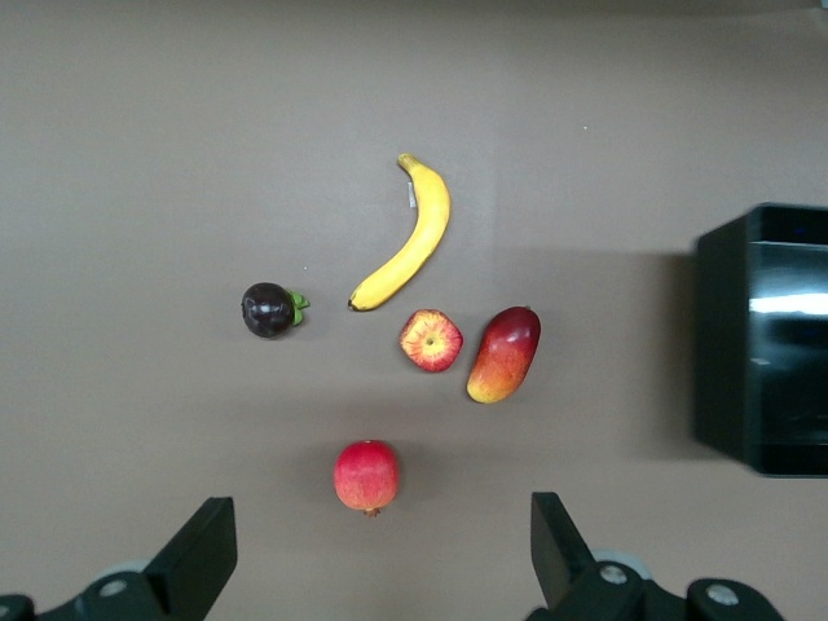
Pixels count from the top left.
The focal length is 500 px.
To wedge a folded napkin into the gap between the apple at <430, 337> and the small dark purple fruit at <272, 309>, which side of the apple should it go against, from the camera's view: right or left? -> left
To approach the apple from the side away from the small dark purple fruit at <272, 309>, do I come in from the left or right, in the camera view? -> right
